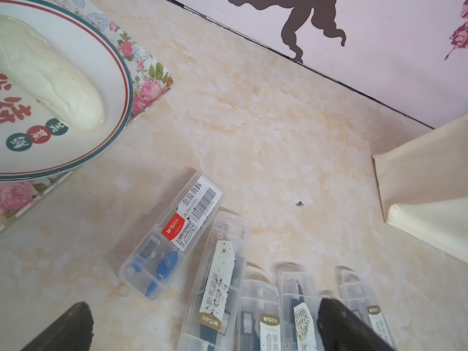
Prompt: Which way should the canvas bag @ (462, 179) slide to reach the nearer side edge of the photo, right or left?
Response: right

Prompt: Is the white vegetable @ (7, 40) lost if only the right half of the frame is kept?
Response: yes

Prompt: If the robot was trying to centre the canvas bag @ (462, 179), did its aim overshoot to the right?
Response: no

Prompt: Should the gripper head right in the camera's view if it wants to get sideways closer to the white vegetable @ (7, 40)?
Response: no

